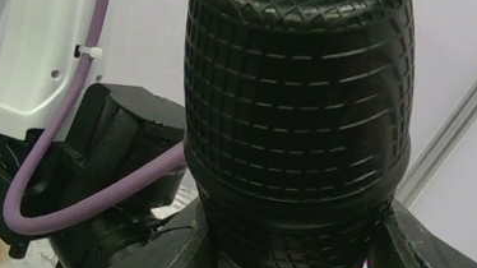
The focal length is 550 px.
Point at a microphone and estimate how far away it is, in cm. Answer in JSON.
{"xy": [297, 63], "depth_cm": 8.8}
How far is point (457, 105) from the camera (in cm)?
100.4
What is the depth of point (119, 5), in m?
0.755
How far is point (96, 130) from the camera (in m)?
0.315
